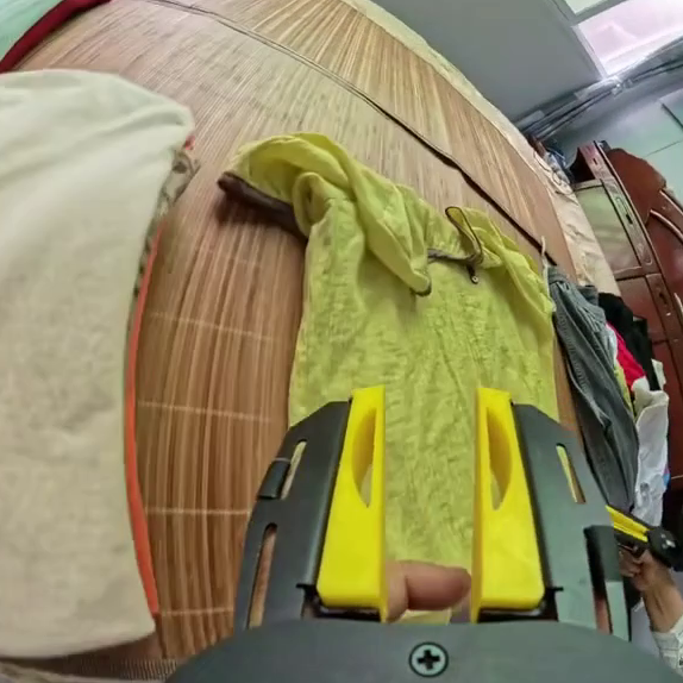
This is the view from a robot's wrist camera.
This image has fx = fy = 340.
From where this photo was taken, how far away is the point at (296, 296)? 34.4 cm
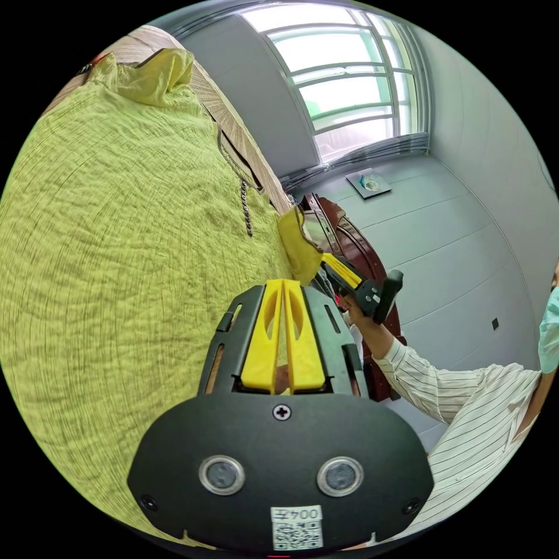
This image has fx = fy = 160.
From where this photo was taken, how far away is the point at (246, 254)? 27.7 cm
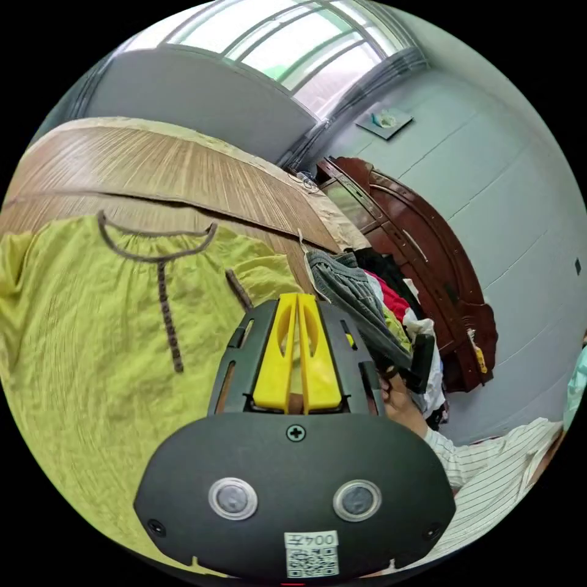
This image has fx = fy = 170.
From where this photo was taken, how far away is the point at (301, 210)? 89.3 cm
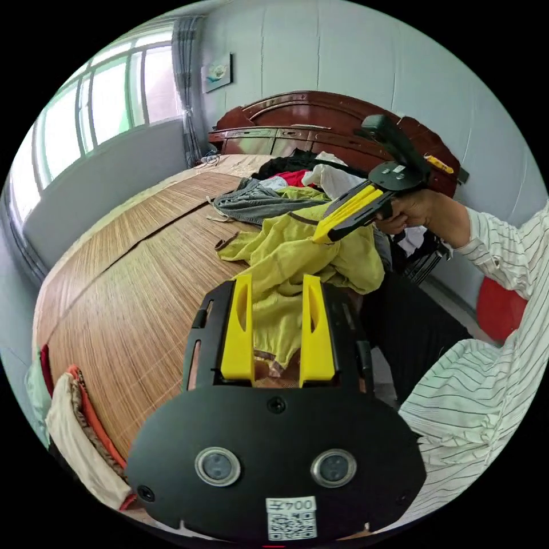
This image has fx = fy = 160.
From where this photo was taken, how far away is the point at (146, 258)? 51.7 cm
